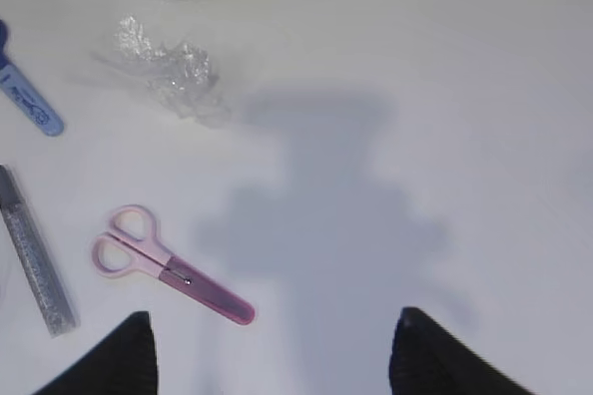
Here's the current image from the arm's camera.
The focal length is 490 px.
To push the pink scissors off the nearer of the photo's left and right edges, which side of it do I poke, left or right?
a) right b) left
a)
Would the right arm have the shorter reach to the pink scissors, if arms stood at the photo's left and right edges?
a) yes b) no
b)
